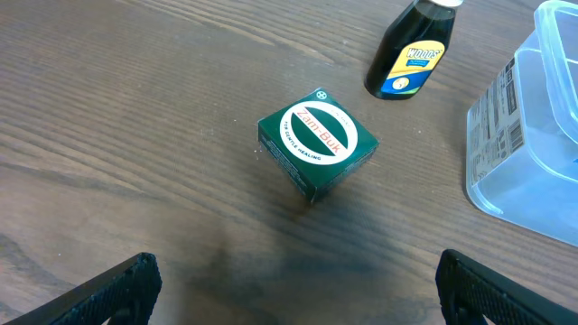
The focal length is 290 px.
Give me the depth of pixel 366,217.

20.9 centimetres

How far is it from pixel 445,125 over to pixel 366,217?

12.6 centimetres

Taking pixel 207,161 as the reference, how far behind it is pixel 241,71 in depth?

5.1 centimetres

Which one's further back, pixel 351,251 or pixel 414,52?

pixel 414,52

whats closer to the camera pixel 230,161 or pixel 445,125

pixel 230,161

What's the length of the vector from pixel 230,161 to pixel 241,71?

9.5 centimetres

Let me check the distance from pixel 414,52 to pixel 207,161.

17.9 centimetres

